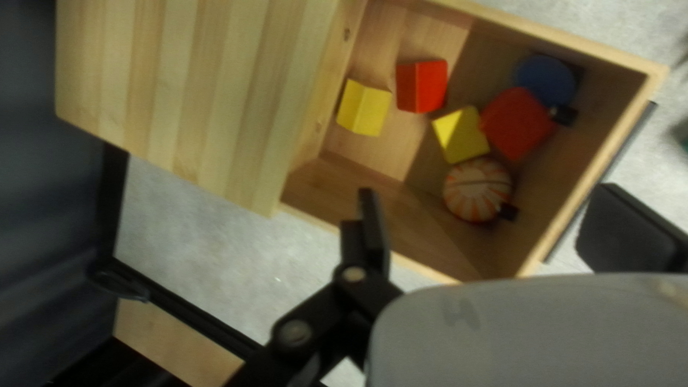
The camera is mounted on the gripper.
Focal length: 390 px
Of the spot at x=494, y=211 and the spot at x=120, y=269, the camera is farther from the spot at x=120, y=269.
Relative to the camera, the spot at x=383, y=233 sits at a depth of 0.119m.
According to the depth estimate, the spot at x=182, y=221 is 0.502m from the camera.
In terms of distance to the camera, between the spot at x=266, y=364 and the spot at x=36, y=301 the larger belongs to the spot at x=36, y=301.
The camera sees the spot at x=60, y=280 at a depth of 0.650m.
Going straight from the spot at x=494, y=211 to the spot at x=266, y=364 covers 0.275m.
